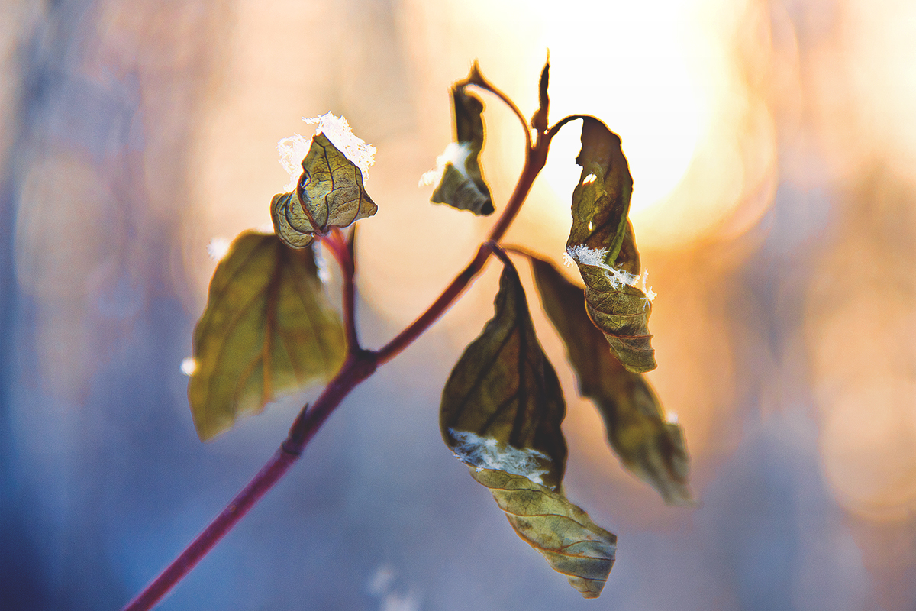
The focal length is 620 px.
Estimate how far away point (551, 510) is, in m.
0.074
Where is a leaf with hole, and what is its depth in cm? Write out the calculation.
Location: (610, 247)
Edge pixels: (588, 117), (630, 370)
Size in the image = √((630 − 588)² + (370 − 117)²) = 256 px
Real size ≈ 3.0 cm
Depth = focal length × real size ÷ size in the image = 620 × 3.0 ÷ 256 = 7.3 cm
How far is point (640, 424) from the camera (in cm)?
10.4
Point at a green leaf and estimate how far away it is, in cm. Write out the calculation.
Location: (522, 439)
Edge pixels: (503, 269), (585, 596)
Size in the image = √((585 − 503)² + (596 − 269)²) = 337 px
Real size ≈ 4.6 cm
Depth = focal length × real size ÷ size in the image = 620 × 4.6 ÷ 337 = 8.5 cm
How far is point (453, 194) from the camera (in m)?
0.085
